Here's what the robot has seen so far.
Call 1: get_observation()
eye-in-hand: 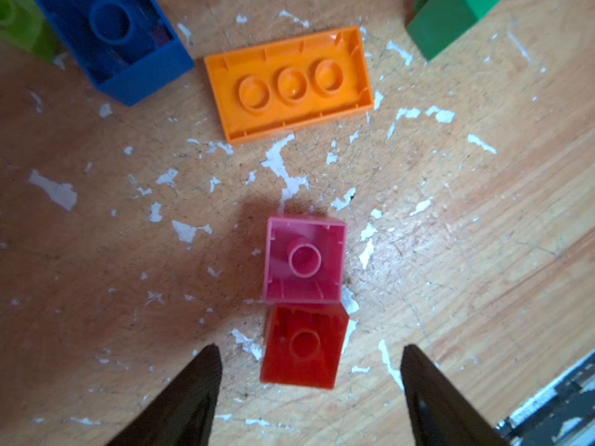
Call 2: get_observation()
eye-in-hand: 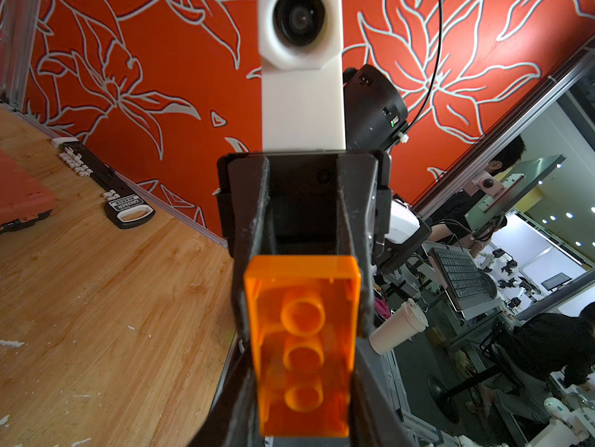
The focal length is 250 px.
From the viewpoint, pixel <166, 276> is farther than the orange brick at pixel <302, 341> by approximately 477 millimetres.
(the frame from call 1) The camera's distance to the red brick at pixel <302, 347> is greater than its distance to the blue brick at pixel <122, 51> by 22 millimetres.
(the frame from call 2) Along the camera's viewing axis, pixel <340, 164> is 118 millimetres out.
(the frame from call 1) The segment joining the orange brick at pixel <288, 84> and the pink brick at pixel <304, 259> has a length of 70 millimetres.
